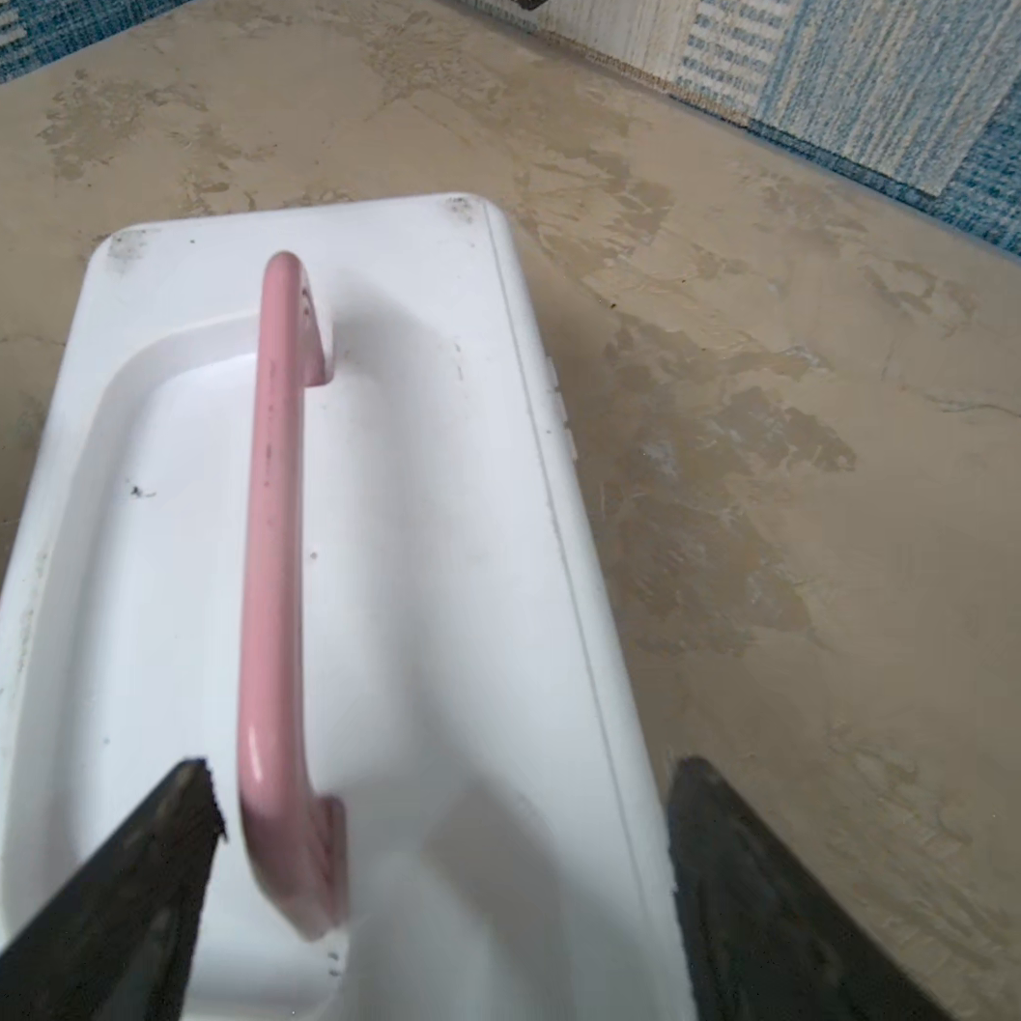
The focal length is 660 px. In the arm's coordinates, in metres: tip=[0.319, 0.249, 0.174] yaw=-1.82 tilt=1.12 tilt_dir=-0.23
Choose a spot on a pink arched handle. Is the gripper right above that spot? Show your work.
Pink arched handle: at (293, 821)
Spot straight below the gripper: (440, 843)
Error right in the picture ≈ -0.019 m
Error up in the picture ≈ -0.002 m
Picture right, in the arm's axes = (cos(yaw), sin(yaw)) = (cos(-1.82), sin(-1.82)) = (-0.247, -0.969)
Picture up, in the arm's axes = (-sin(yaw), cos(yaw)) = (0.969, -0.247)
Move = error right × picture right + error up × picture up = -0.019 × (-0.247, -0.969) + (-0.002) × (0.969, -0.247) = (0.003, 0.019) m
New position = tip + move = (0.319, 0.249) + (0.003, 0.019) = (0.322, 0.268) m
Length of the move = √(0.003² + 0.019²) = 0.019 m
Lined up (within 0.02 m)? 0.019 < 0.02, so yes
